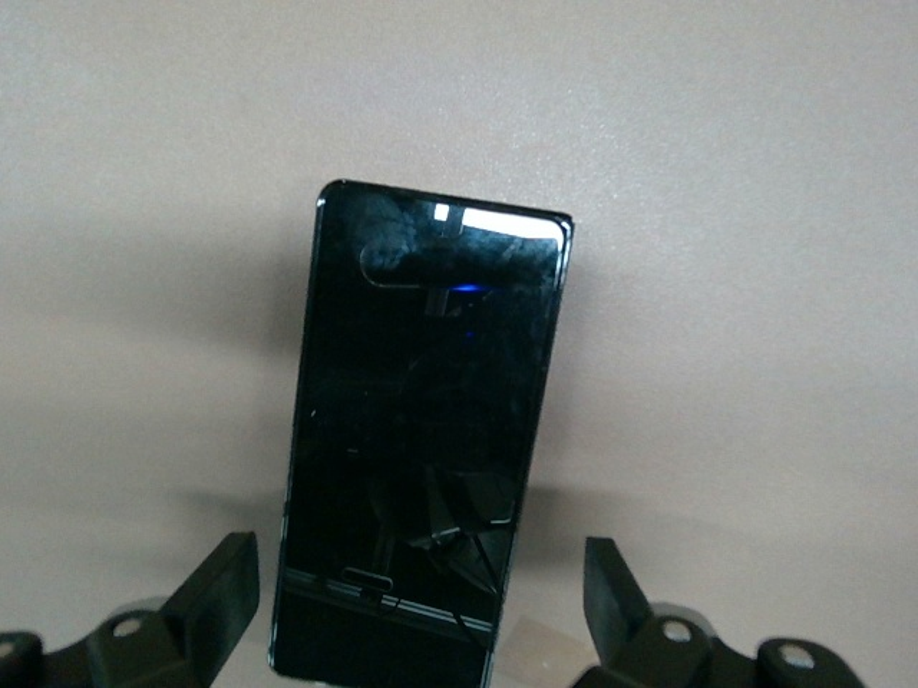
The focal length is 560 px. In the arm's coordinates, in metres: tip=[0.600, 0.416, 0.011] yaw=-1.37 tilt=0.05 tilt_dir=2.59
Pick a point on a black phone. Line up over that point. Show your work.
Black phone: at (435, 300)
Going straight down, the gripper lands at: (426, 548)
Gap right in the picture ≈ 0.004 m
Gap up in the picture ≈ 0.074 m
Picture right, in the arm's axes = (cos(yaw), sin(yaw)) = (cos(-1.37), sin(-1.37)) = (0.199, -0.980)
Picture up, in the arm's axes = (-sin(yaw), cos(yaw)) = (0.980, 0.199)
Move = gap right × picture right + gap up × picture up = 0.004 × (0.199, -0.980) + 0.074 × (0.980, 0.199) = (0.073, 0.011) m
Target = tip + move = (0.600, 0.416) + (0.073, 0.011) = (0.673, 0.427) m
Distance to move = √(0.073² + 0.011²) = 0.074 m
Lined up already (within 0.02 m)? 0.074 ≥ 0.02, so no
